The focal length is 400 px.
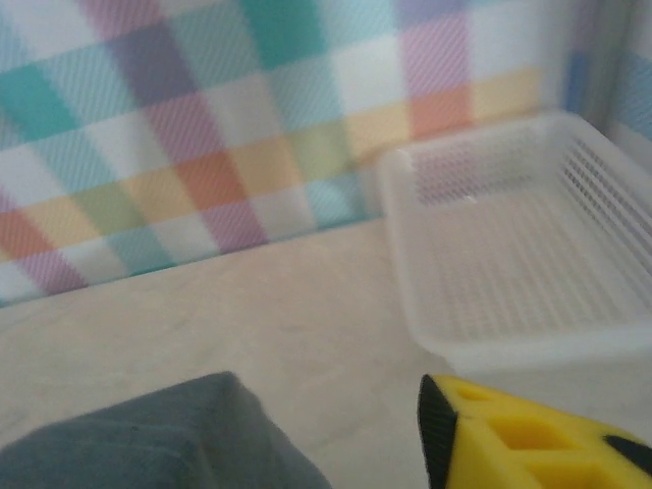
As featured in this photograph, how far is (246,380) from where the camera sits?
1.556ft

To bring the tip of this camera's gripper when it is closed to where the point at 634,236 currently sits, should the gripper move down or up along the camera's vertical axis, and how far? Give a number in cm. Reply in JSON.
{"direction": "up", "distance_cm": 4.5}

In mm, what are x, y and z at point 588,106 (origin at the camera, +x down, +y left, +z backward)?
(-192, -368, -546)

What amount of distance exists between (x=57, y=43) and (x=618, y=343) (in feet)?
2.229

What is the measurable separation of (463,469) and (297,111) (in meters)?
0.532

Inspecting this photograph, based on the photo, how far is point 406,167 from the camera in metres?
0.572

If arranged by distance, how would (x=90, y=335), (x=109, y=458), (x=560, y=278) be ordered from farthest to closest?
(x=90, y=335) → (x=560, y=278) → (x=109, y=458)

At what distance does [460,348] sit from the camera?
32.0 cm

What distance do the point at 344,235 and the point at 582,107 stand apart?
379 millimetres

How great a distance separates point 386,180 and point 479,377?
0.845 feet

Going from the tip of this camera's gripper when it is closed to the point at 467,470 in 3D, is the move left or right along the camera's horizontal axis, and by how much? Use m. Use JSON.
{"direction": "right", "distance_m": 0.023}

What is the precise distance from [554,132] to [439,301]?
11.01 inches

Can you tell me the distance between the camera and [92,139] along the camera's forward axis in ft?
1.826

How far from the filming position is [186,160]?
1.921 ft

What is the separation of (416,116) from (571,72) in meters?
0.213

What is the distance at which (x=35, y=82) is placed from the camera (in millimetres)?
505

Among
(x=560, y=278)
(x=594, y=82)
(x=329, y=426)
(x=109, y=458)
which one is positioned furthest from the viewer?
(x=594, y=82)

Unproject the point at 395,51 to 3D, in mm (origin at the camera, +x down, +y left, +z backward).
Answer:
(-247, -95, -506)

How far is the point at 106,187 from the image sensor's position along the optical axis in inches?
23.91

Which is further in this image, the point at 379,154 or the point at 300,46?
the point at 379,154

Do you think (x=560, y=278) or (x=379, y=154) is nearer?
(x=560, y=278)

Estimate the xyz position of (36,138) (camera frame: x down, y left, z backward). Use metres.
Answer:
(-0.150, 0.397, -0.551)

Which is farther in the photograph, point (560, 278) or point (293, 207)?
point (293, 207)

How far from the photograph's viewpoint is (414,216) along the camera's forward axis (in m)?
0.579

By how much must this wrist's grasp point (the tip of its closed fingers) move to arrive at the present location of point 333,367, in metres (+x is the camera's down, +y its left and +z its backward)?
(0.104, -0.013, -0.365)

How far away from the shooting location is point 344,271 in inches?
22.32

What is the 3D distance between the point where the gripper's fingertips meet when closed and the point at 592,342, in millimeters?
332
